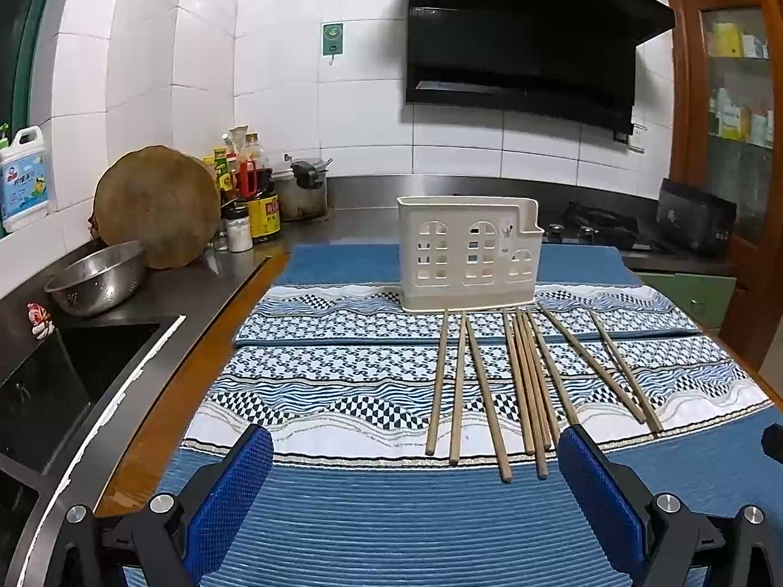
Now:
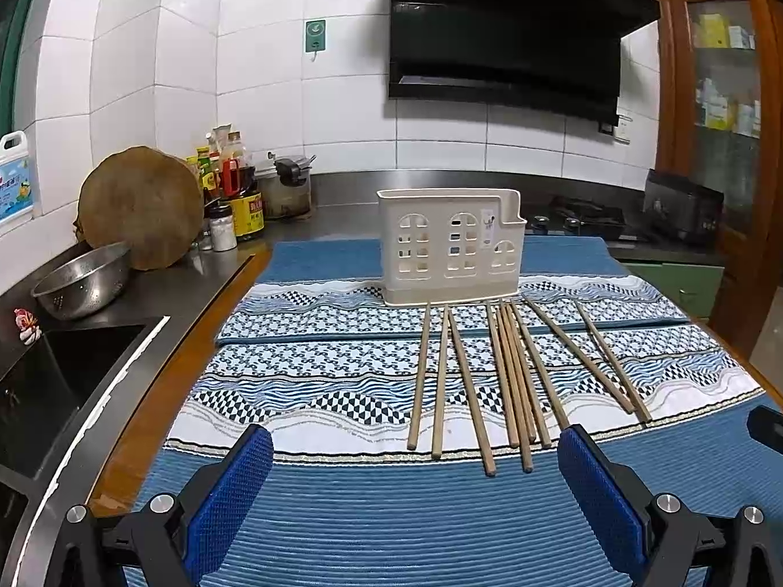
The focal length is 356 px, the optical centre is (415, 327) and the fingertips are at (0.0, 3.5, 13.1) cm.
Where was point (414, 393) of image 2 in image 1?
[432, 399]
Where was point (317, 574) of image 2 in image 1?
[336, 575]
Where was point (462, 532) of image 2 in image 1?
[478, 536]
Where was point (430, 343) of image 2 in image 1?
[447, 350]
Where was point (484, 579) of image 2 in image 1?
[498, 583]
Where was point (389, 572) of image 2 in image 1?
[408, 574]
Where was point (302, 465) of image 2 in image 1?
[321, 468]
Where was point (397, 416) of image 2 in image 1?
[415, 421]
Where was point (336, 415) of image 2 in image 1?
[355, 419]
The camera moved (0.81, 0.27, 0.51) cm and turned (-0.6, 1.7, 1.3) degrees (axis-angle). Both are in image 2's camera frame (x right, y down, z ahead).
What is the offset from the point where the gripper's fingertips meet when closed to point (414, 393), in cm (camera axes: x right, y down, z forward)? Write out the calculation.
Same point in image 1: (432, 399)
Lens distortion: small
Corrected for the turn = (432, 399) rotated by (0.6, -1.7, -1.3) degrees = (423, 395)
Parallax in x = 423 - 414 = 9 px, too small to triangulate
Estimated depth: about 31.4 cm
Right of the camera = (x - centre x) * depth / focal length = (414 - 415) * 31.4 / 356 = -0.1 cm
Down from the camera = (y - centre y) * depth / focal length = (393 - 327) * 31.4 / 356 = 5.8 cm
From the fingertips = (right, down, depth) - fingertips = (-0.1, 5.8, 31.4) - (0.0, 3.5, 13.1) = (-0.1, 2.3, 18.3) cm
Between the fingers? no
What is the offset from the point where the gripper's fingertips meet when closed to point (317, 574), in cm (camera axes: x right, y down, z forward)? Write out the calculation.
Same point in image 1: (336, 575)
Lens distortion: too large to triangulate
Estimated depth: about 17.2 cm
Right of the camera: about -5.9 cm
Down from the camera: about 15.0 cm
From the fingertips = (right, down, depth) - fingertips = (-5.9, 15.0, 17.2) - (0.0, 3.5, 13.1) = (-5.9, 11.5, 4.1) cm
Between the fingers? no
